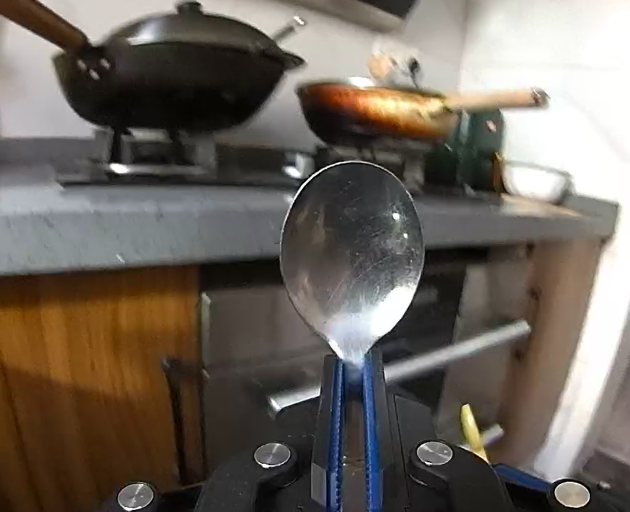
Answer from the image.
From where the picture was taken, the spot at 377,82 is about 69.8 cm away.
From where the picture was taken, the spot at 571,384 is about 107.0 cm away.
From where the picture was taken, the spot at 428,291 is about 57.6 cm away.
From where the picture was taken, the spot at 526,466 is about 109.7 cm away.
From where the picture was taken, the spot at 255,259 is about 45.0 cm away.
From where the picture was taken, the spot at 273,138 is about 102.2 cm away.
